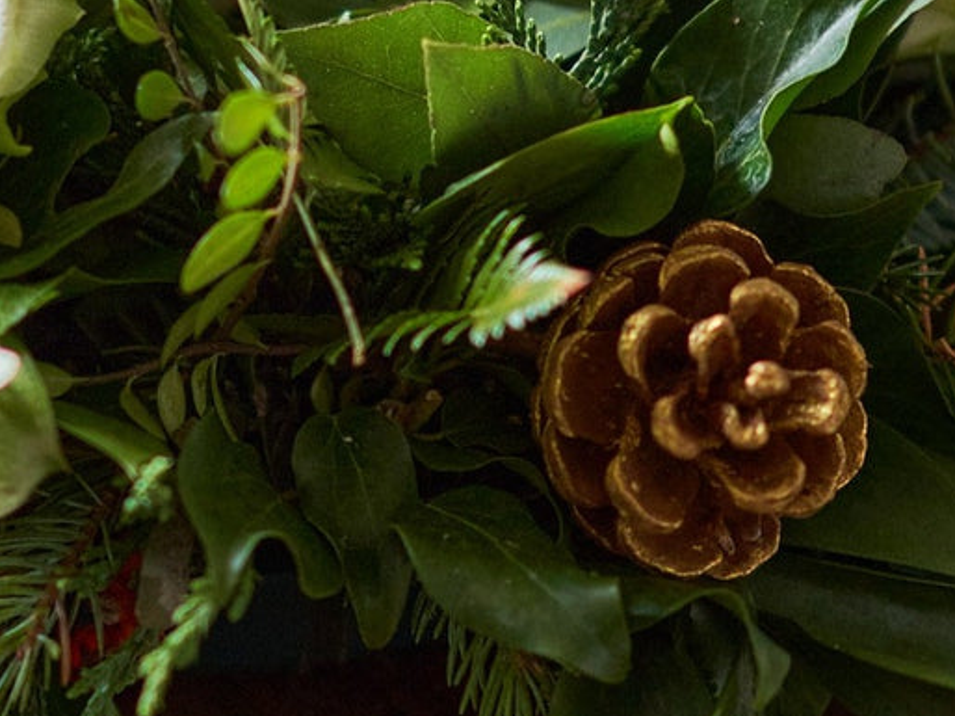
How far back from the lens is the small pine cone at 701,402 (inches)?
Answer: 17.9 inches
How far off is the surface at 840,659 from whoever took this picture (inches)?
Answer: 18.6 inches
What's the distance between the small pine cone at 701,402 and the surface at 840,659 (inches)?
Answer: 1.5 inches
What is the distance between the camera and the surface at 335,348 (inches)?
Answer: 18.0 inches
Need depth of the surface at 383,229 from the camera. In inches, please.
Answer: 18.4 inches
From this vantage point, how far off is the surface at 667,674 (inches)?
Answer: 18.2 inches
